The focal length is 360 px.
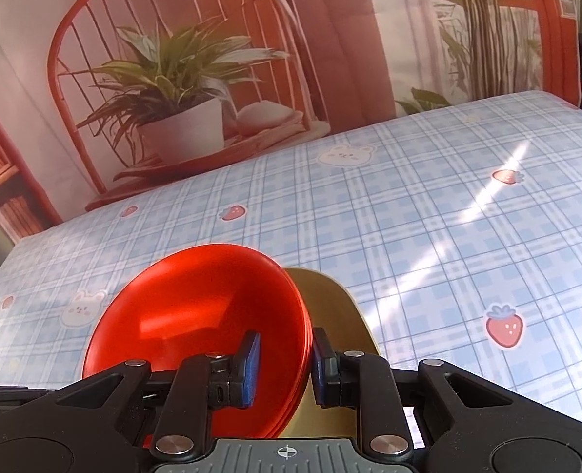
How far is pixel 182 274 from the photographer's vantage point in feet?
0.575

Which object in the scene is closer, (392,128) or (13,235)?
(392,128)

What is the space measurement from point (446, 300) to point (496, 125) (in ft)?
0.851

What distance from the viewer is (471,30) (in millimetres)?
455

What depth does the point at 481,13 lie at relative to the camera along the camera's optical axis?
43.4 cm

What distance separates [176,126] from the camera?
54.7 centimetres

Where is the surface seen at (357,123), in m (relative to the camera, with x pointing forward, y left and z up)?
(0.580, -0.111, 0.189)

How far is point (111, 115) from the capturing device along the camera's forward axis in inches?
20.64

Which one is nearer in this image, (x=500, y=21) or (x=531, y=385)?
(x=531, y=385)

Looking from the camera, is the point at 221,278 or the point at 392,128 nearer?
the point at 221,278

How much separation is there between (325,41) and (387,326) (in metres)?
0.435

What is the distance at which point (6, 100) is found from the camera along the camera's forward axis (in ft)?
1.538

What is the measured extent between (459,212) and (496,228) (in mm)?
35

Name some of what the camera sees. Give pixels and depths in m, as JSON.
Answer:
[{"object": "printed backdrop", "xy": [201, 33], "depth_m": 0.458}]

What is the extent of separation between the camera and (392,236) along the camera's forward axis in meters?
0.283

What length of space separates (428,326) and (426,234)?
3.34 inches

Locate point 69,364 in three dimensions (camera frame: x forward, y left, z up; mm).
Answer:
(277, 206, -117)

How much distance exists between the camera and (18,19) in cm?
38.4
